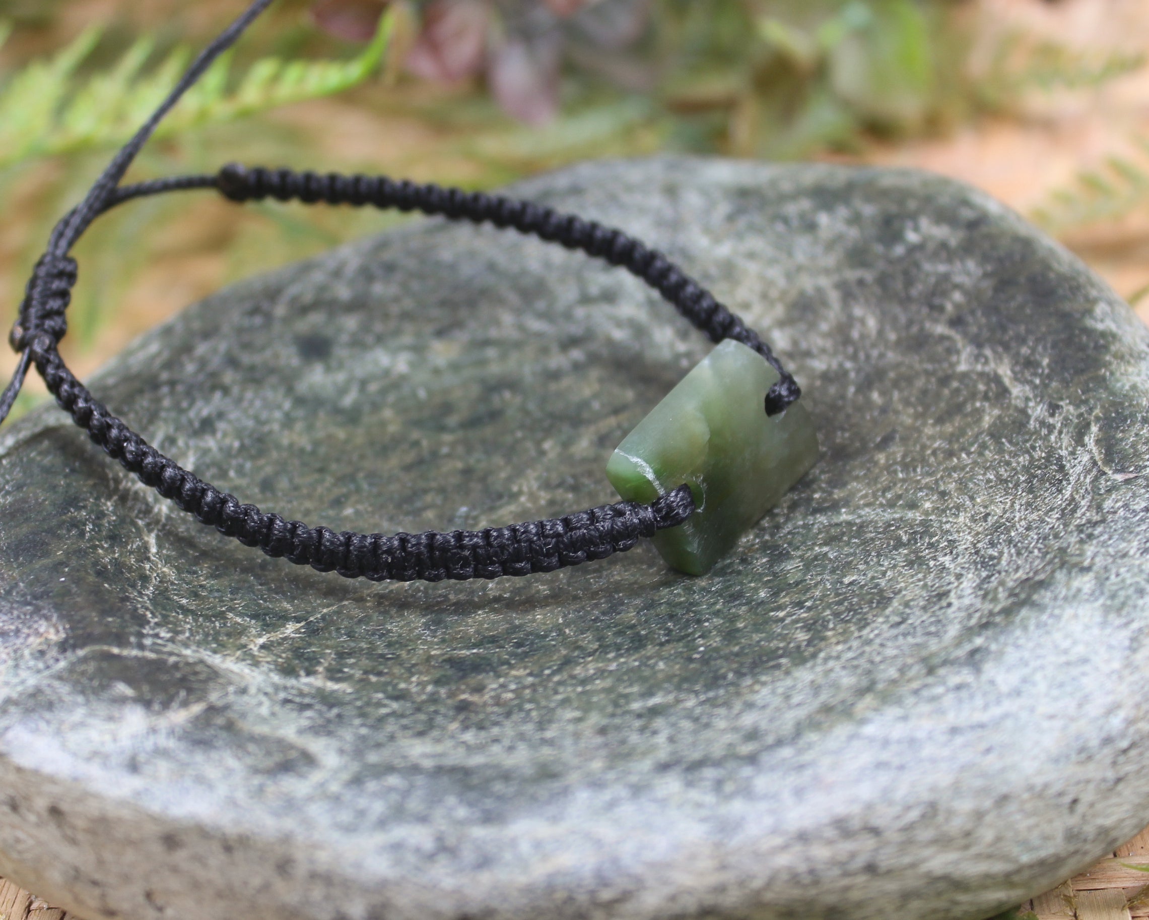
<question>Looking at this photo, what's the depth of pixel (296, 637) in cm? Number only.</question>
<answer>15</answer>
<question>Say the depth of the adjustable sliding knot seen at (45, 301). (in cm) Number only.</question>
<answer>17</answer>
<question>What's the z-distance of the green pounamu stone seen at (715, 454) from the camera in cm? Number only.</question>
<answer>16</answer>
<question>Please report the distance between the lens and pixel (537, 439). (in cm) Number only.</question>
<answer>17</answer>
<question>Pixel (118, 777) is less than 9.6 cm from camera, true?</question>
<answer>no</answer>
